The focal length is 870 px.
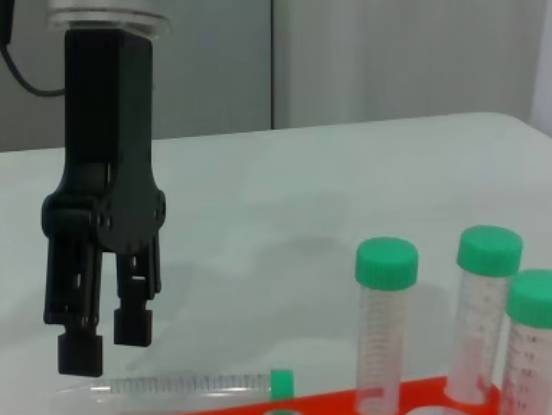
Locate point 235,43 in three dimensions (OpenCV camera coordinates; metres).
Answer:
(-0.089, -0.357, 1.931)

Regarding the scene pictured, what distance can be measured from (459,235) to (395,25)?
75.8 cm

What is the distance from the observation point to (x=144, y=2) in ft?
1.246

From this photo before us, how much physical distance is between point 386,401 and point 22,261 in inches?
12.68

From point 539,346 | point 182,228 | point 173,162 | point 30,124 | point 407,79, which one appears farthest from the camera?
point 30,124

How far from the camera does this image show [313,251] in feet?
1.980

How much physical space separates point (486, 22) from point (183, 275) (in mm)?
673

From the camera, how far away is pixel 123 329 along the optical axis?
45.2cm

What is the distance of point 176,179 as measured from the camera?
2.356 ft

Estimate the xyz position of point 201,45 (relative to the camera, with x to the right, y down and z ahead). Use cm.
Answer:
(-16.4, -35.3, 192.4)

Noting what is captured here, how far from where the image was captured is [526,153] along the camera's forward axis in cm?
80.7

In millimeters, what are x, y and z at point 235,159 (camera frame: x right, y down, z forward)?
(-35, -42, 767)

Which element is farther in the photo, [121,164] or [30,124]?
[30,124]

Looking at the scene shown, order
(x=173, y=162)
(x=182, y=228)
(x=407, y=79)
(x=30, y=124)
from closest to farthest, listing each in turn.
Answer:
1. (x=182, y=228)
2. (x=173, y=162)
3. (x=407, y=79)
4. (x=30, y=124)

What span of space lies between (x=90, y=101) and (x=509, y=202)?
414mm

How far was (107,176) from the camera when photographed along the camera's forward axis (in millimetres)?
385

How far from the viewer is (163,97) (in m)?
1.965

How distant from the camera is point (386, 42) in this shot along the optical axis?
54.01 inches

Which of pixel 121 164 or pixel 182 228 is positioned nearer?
pixel 121 164

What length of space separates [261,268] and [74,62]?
0.767 ft

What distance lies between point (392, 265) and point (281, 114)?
1.666m

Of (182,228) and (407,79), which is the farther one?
(407,79)

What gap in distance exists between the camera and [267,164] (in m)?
0.755
